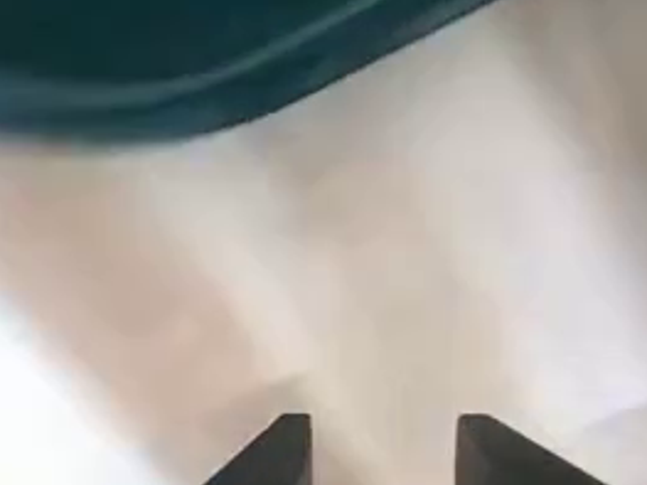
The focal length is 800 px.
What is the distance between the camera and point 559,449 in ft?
0.594

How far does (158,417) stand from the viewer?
0.177 m

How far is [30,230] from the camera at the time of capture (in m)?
0.154

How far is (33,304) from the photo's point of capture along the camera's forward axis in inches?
6.39

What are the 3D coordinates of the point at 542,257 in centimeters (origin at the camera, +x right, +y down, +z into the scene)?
(4.3, 0.3, 15.7)

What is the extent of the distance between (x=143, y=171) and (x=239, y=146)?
0.73 inches

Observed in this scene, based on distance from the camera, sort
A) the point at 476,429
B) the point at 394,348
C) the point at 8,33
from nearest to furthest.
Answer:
the point at 476,429 → the point at 8,33 → the point at 394,348

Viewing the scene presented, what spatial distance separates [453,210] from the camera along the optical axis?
0.152 metres

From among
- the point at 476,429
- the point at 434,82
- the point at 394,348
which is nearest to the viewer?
the point at 476,429

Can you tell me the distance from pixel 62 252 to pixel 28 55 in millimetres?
49

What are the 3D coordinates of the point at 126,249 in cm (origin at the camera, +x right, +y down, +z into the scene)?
(-3.9, 0.2, 15.6)

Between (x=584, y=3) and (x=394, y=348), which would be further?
(x=394, y=348)

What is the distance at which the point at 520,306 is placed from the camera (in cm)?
16.2

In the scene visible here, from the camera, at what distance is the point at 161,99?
0.380ft

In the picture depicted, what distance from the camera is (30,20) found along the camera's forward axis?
0.397ft

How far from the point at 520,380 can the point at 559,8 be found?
0.255ft

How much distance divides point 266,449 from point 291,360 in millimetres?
79

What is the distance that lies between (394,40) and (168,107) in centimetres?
3.3

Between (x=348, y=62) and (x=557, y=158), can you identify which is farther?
(x=557, y=158)

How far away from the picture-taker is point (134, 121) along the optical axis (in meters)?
0.117

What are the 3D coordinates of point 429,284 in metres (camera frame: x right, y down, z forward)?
(0.021, 0.009, 0.160)

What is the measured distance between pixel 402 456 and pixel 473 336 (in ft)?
0.121
